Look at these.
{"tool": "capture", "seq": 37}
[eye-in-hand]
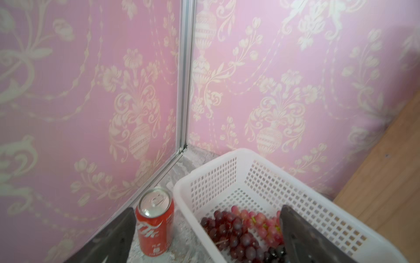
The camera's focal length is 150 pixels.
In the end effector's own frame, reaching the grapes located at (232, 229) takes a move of 2 in right, 8 in down and 4 in forward.
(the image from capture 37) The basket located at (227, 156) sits 12 in from the gripper's fingertips.
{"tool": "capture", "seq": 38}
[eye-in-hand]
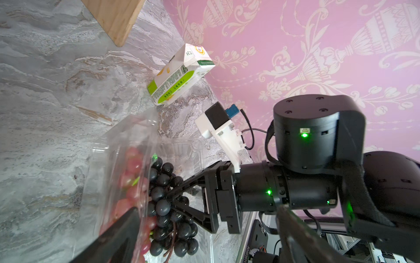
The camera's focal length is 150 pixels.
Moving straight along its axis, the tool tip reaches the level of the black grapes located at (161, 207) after 3 in.
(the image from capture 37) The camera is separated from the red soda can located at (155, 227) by 9 in.
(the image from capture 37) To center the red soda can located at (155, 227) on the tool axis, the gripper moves 3 in left and 6 in down.
